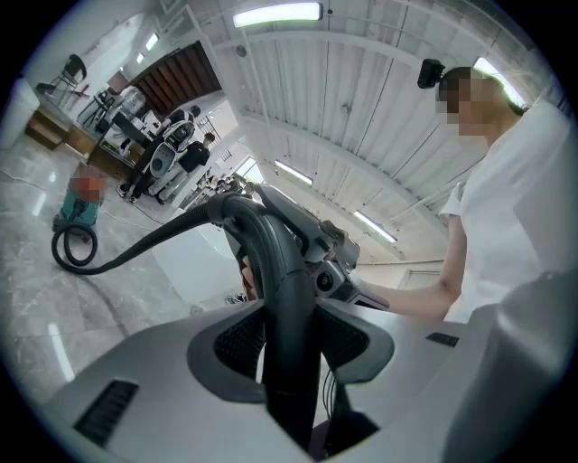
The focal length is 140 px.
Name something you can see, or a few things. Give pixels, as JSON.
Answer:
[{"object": "tube", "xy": [289, 352]}]

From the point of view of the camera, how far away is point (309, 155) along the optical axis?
2.84 meters

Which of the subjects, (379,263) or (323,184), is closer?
(323,184)

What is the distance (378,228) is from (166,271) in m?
3.52

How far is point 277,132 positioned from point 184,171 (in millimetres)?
2204

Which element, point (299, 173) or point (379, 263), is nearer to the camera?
point (299, 173)

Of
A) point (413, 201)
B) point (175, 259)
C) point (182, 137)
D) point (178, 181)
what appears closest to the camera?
point (175, 259)

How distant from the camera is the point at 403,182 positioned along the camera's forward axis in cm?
175.2

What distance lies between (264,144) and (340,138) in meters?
2.44

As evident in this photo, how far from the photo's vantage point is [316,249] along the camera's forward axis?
164 millimetres

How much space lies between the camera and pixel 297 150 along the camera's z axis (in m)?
2.95

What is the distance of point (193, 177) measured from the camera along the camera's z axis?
8.890ft

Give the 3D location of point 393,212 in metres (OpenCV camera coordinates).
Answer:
(2.212, -0.438, 2.451)

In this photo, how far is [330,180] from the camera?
3.14 metres

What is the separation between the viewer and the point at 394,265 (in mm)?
3695

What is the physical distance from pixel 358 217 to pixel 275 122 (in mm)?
2743

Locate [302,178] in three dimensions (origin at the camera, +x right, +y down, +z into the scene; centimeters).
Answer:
(36.6, -135.9, 322.1)

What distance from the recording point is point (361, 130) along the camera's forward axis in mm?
1556
